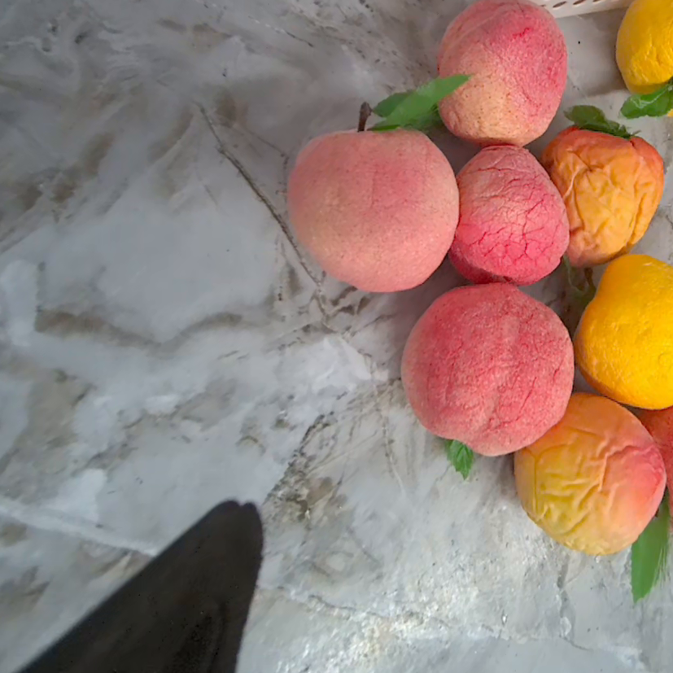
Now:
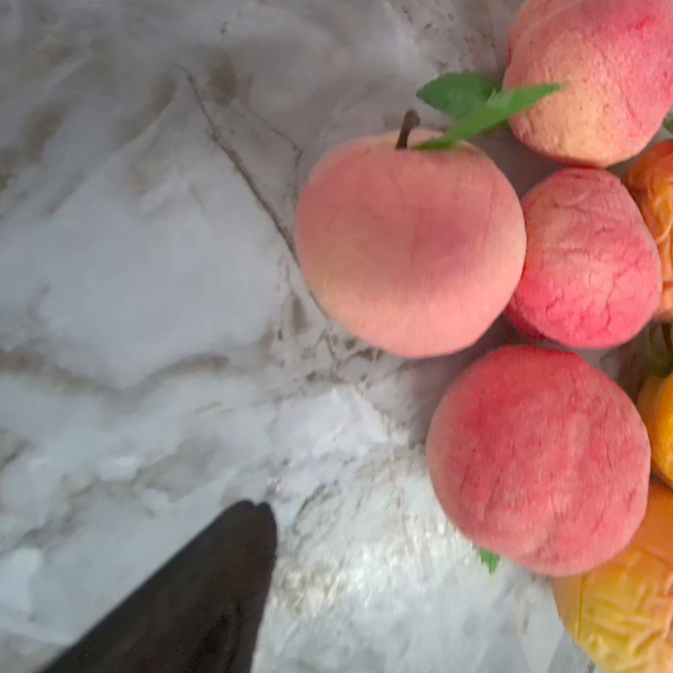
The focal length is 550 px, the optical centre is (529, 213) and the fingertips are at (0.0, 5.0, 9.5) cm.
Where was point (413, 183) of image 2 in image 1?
[370, 149]
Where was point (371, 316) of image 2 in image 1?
[346, 247]
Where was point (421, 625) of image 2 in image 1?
[412, 531]
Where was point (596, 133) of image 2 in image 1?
[505, 116]
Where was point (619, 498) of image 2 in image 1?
[546, 373]
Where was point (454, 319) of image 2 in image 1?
[408, 245]
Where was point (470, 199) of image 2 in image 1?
[411, 156]
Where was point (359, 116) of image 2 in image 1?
[329, 127]
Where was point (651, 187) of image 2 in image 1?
[556, 158]
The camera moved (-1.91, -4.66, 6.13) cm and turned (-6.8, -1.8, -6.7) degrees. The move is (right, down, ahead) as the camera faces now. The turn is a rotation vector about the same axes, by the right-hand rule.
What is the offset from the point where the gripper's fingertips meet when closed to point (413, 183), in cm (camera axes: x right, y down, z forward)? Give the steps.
Match in image 1: (370, 149)
Lens distortion: small
With the camera's turn undone = (370, 149) rotated by (6.8, 1.8, 6.7) degrees = (398, 65)
Disparity in y = 65 - 183 = -118 px
Pixels from centre = 65 - 213 = -148 px
Depth = (focal length * move down - pixels from centre * move ahead) / disparity = (550 * (-4.66) - (-148) * 6.13) / (-118) = (-2563 - (-907.24)) / (-118) = -1655.76 / (-118) = 14.0 cm
Right of the camera = (x - centre x) * depth / focal length = (413 - 529) * 14.0 / 550 = -3.0 cm
Down from the camera = (y - centre y) * depth / focal length = (183 - 213) * 14.0 / 550 = -0.8 cm
From the fingertips = (right, down, depth) - fingertips = (-3.0, -0.8, 14.0) - (0.0, 5.0, 9.5) = (-3.0, -5.8, 4.5) cm
Between the fingers? no
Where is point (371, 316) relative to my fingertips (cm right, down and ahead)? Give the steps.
Match in image 1: (346, 247)
Lens distortion: small
With the camera's turn undone = (346, 247) rotated by (6.8, 1.8, 6.7) degrees = (366, 161)
Disparity in y = 161 - 316 = -155 px
Pixels from centre = 161 - 213 = -52 px
Depth = (focal length * move down - pixels from centre * move ahead) / disparity = (550 * (-4.66) - (-52) * 6.13) / (-155) = (-2563 - (-318.76)) / (-155) = -2244.24 / (-155) = 14.5 cm
Right of the camera ~ -4.2 cm
Down from the camera ~ 2.5 cm
From the fingertips = (right, down, depth) - fingertips = (-4.2, 2.5, 14.5) - (0.0, 5.0, 9.5) = (-4.2, -2.5, 5.0) cm
Between the fingers? no
